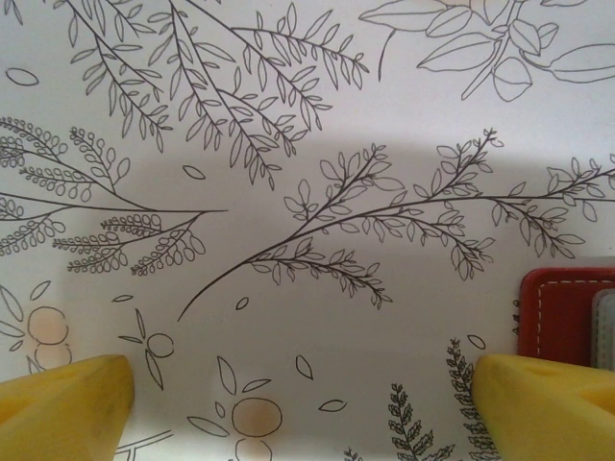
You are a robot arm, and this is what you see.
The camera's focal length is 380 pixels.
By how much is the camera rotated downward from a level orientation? 85 degrees.
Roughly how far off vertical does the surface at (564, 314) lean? 89 degrees.
